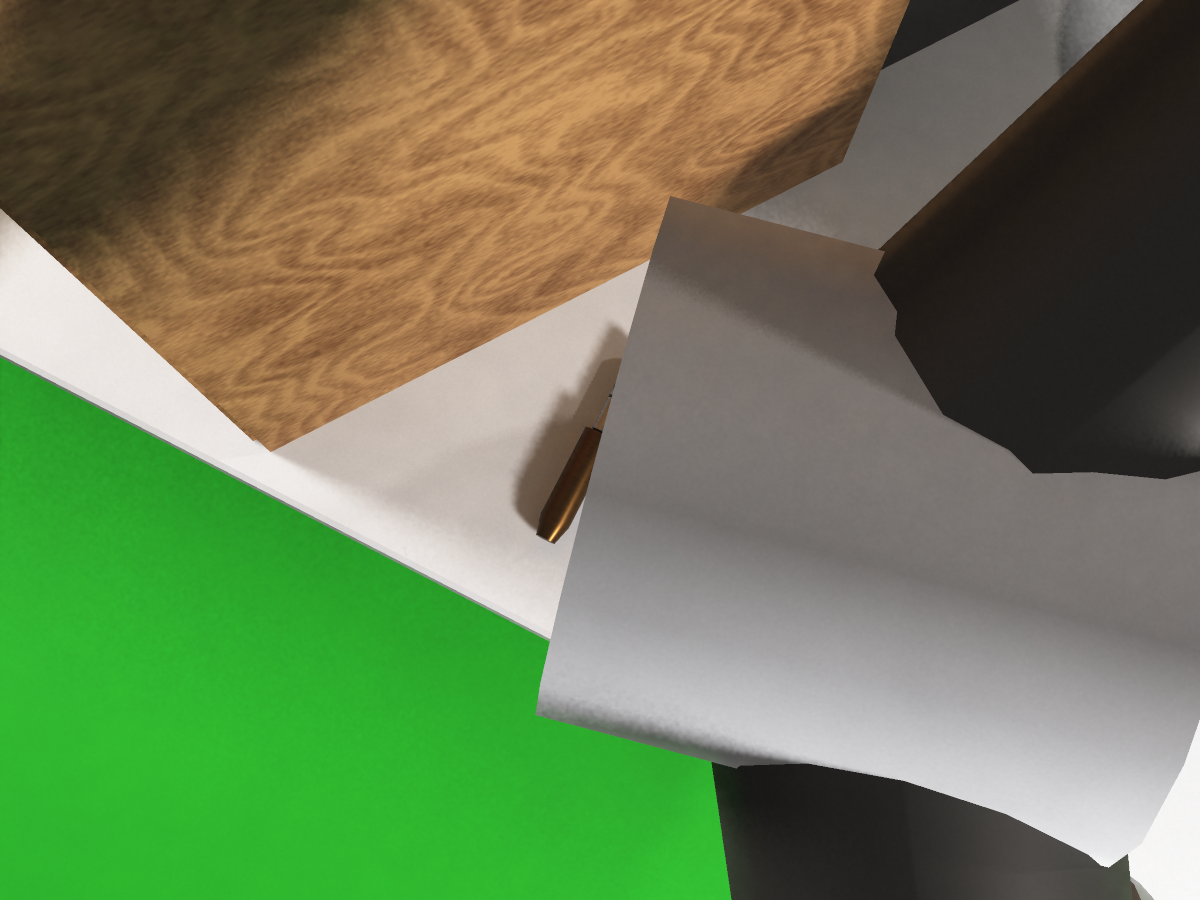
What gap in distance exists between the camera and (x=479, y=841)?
1429mm

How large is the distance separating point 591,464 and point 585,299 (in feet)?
0.19

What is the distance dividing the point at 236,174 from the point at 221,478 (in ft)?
3.17

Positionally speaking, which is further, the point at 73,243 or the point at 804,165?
the point at 804,165

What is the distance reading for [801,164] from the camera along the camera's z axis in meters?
0.80

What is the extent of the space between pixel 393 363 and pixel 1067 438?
1.479 ft

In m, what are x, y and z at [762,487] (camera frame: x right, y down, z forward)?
(0.023, 0.005, 0.351)

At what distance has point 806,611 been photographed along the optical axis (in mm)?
354

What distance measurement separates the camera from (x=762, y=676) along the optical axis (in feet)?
1.18

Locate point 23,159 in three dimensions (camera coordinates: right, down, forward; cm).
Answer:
(-10.3, -5.2, 43.3)

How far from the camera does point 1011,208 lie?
35.5 centimetres

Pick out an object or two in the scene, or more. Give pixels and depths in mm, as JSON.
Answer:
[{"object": "plug", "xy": [572, 482], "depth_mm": 808}]

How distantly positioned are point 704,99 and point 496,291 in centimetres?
12.9

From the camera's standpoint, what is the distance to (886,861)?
14.74 inches

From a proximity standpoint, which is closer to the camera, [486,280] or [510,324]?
[486,280]

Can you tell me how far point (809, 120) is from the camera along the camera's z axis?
0.74 m

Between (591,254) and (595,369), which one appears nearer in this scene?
(591,254)

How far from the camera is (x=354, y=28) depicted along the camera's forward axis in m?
0.45
